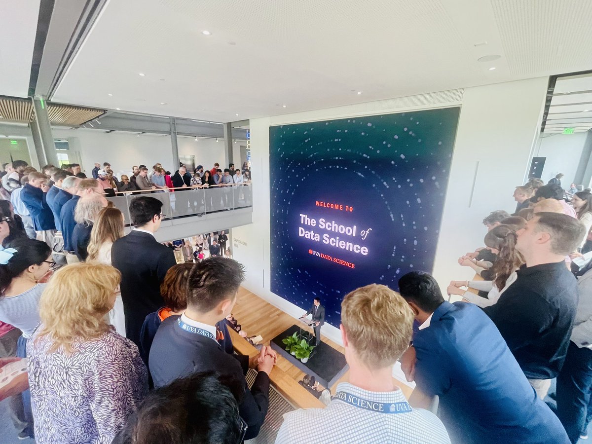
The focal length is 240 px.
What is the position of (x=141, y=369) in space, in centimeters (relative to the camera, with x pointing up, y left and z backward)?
(-76, 79, -123)

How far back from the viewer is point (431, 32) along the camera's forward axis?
212 centimetres

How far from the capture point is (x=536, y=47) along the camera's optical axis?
89.4 inches

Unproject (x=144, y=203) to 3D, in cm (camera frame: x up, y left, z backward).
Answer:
(17, 139, -221)

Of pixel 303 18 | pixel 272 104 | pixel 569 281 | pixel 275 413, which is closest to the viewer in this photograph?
pixel 275 413

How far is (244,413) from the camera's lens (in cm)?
101

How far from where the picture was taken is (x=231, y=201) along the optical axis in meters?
7.73

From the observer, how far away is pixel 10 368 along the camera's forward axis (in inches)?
54.1

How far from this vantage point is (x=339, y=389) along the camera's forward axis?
888 millimetres

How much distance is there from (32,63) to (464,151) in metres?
7.01

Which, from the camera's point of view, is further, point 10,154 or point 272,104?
point 10,154

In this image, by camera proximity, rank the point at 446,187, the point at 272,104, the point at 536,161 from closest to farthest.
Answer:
the point at 446,187
the point at 272,104
the point at 536,161

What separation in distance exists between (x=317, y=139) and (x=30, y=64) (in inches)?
199

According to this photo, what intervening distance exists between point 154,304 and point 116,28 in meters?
2.60

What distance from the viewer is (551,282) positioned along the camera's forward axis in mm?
1604

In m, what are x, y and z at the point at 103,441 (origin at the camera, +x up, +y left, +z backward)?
(-1.01, 0.88, -1.11)

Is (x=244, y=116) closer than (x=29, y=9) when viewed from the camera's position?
No

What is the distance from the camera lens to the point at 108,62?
3.08 m

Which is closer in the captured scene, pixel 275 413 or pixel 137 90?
pixel 275 413

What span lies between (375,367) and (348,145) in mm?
5070

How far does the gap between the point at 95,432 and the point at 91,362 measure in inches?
15.7

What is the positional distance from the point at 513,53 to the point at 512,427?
126 inches

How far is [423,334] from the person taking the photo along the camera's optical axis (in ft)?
4.19
